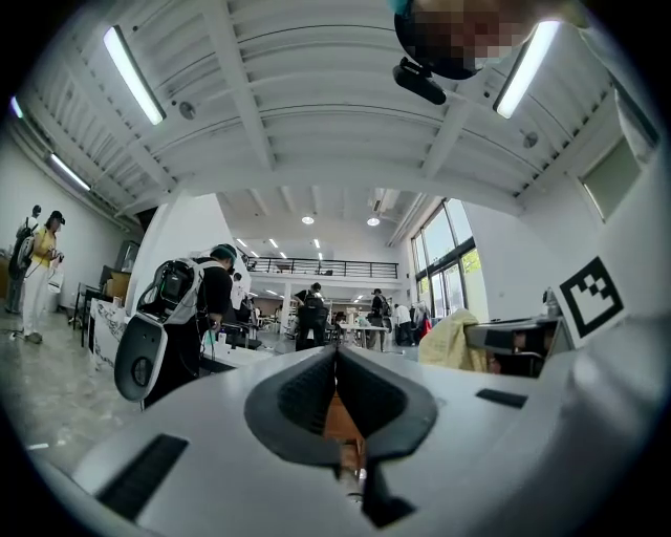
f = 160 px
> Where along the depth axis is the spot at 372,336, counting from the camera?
The spot at 372,336 is at a depth of 413.6 cm.
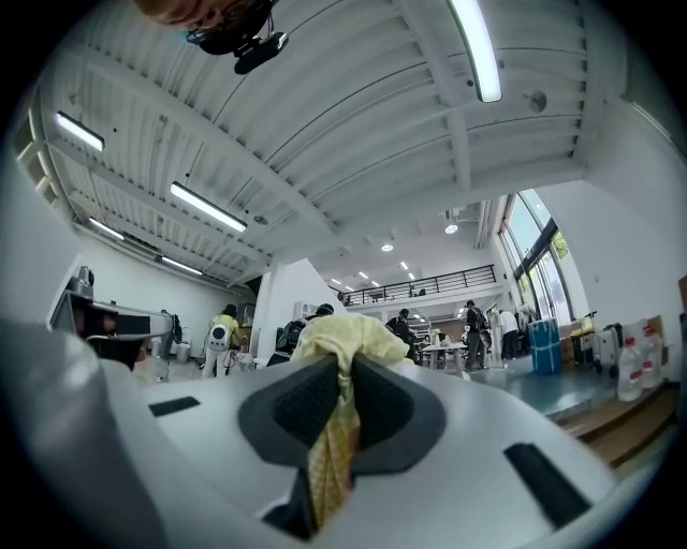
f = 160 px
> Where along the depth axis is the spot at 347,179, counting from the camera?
The spot at 347,179 is at a depth of 177.9 cm.
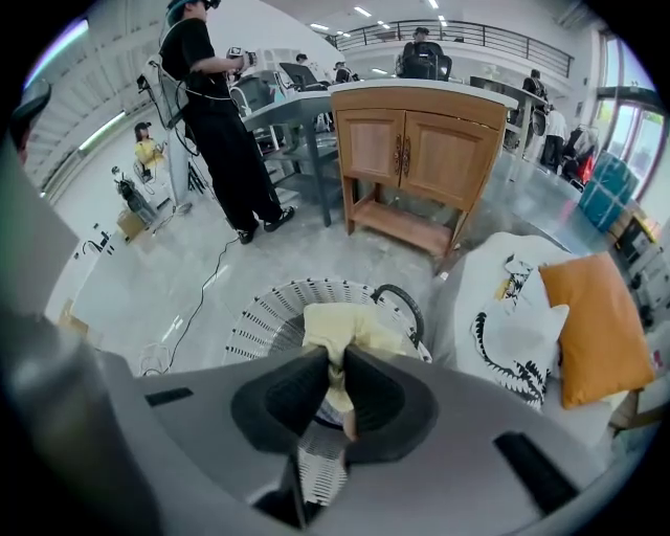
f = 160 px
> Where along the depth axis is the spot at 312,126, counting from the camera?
The spot at 312,126 is at a depth of 60.0 cm.
